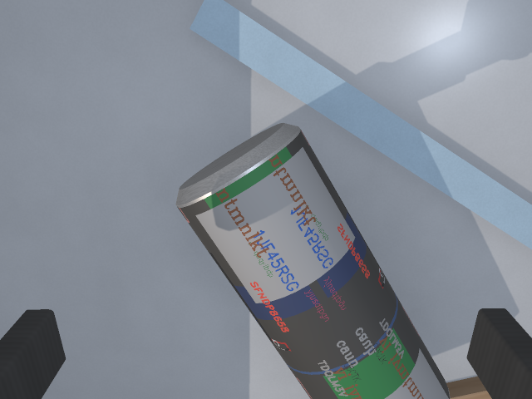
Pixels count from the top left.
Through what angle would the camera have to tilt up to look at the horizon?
73 degrees
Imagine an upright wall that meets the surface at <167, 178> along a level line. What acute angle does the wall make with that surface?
90 degrees
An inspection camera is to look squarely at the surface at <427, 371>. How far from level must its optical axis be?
31 degrees
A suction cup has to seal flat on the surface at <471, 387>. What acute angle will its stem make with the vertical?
90 degrees
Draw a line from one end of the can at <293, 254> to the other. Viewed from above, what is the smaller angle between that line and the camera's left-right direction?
59 degrees
